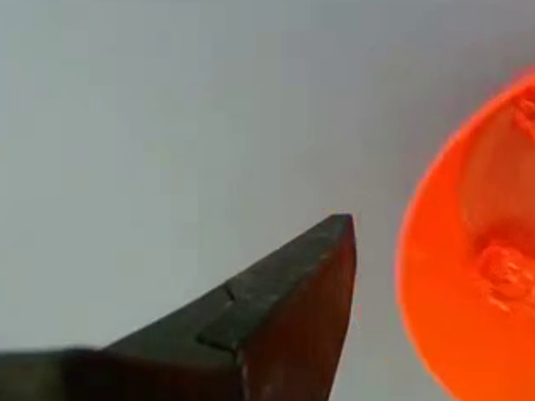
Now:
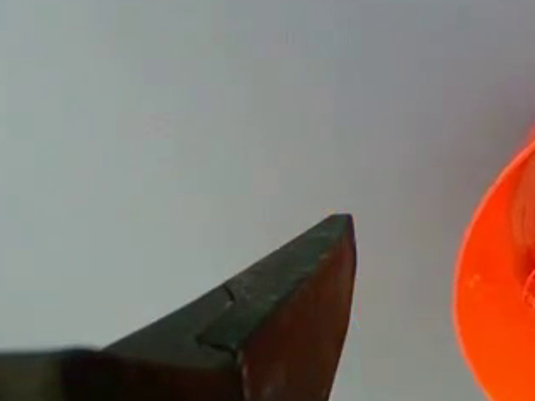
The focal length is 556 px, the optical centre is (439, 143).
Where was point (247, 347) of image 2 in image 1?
on the gripper
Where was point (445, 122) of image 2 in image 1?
[388, 101]
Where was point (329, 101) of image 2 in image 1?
[267, 81]
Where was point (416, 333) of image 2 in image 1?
[365, 318]
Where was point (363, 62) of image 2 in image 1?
[301, 39]
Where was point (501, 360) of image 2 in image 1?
[447, 344]
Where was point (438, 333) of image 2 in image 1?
[388, 318]
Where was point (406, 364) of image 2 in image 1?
[356, 350]
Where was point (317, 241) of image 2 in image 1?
on the gripper
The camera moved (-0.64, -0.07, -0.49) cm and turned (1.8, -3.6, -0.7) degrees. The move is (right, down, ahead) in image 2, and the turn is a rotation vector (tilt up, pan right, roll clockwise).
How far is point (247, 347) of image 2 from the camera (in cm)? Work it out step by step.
In image 1: it moves with the camera, so can't triangulate
Estimated depth ≈ 5.8 cm
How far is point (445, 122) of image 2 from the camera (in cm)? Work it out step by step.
In image 1: (388, 101)
Lens distortion: small
With the camera's turn undone = (388, 101) rotated by (-1.8, 3.6, 0.7) degrees = (424, 118)
Shift in x = 424 - 445 = -21 px
Pixels from centre = 424 - 439 = -15 px
Depth = (focal length · move right - pixels from centre · move ahead) / shift = (556 · (-0.64) - (-15) · (-0.49)) / (-21) = (-355.84 - 7.35) / (-21) = -363.19 / (-21) = 17.3 cm
